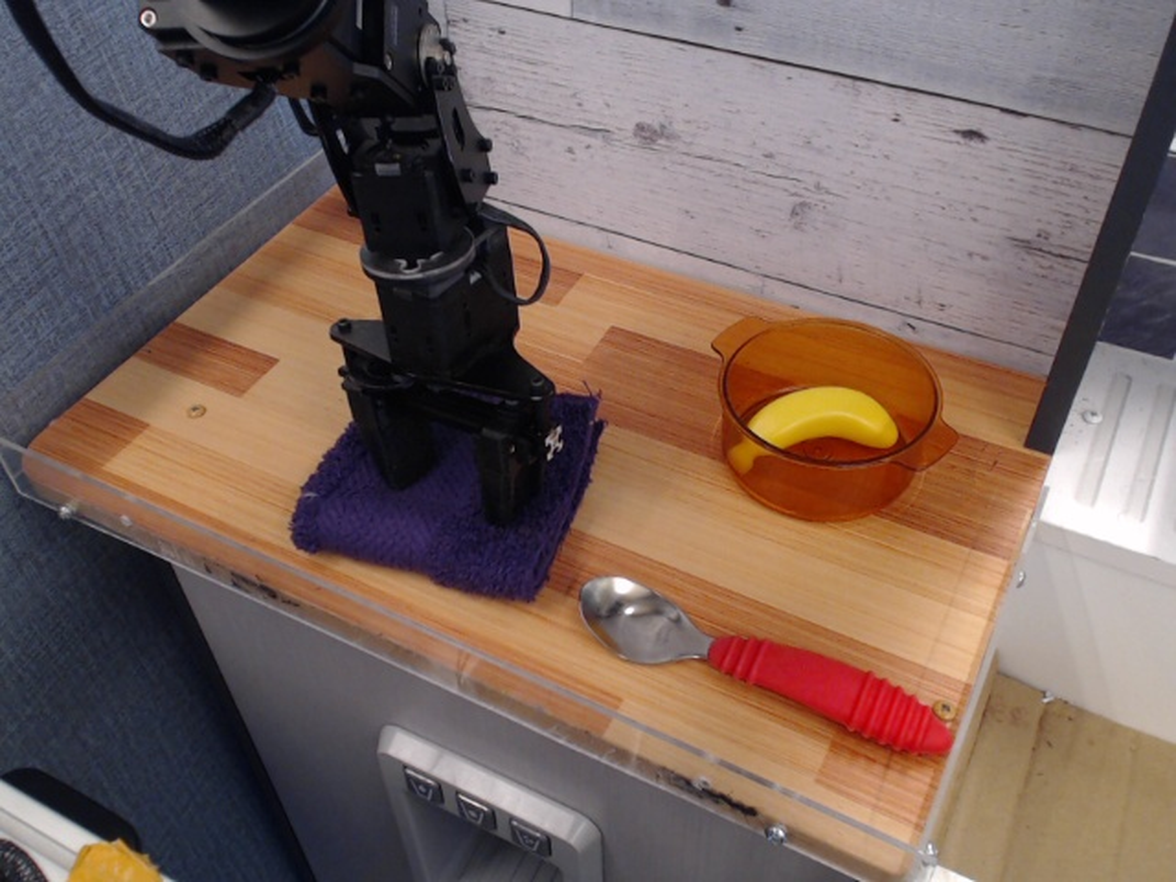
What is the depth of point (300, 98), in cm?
32.8
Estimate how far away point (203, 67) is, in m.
0.302
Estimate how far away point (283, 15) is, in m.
0.264
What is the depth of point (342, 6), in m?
0.272
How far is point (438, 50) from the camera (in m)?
0.343
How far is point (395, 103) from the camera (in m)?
0.333
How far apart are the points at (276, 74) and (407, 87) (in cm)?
3.7
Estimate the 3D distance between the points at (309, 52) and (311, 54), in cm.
0.1
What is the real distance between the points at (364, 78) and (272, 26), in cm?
4.6
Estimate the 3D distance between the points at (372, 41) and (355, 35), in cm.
0.9
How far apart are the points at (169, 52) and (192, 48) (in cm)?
0.7
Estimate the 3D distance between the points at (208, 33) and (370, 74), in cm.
4.8
